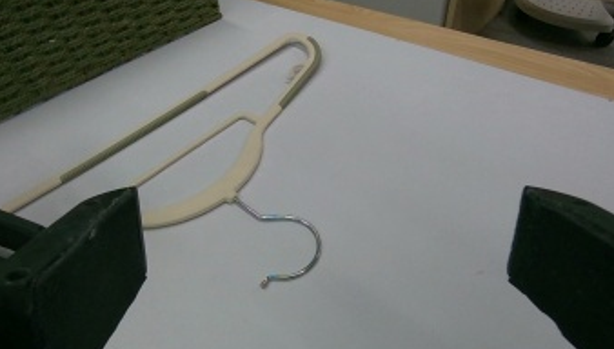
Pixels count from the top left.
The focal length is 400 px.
Q: Which one's further back, pixel (513,106) or pixel (313,208)?
A: pixel (513,106)
Q: Give the 3D distance separating pixel (144,26) and pixel (313,208). In inches, please. Number only.
A: 12.2
Q: For this image, determine the depth of pixel (531,217). In inches, please. Number only.
A: 3.4
